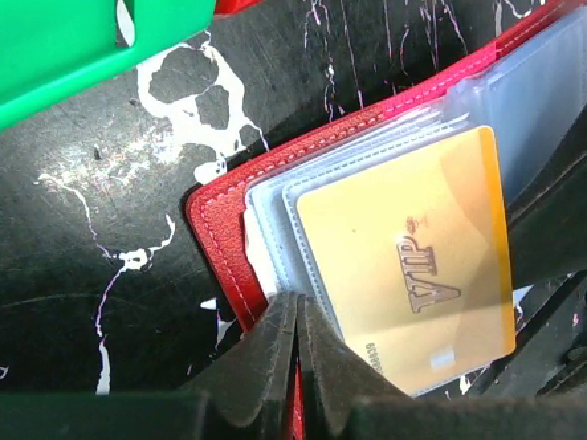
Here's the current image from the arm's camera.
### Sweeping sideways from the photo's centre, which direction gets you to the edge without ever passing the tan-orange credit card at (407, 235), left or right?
Left.

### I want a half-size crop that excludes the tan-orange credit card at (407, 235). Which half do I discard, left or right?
Right.

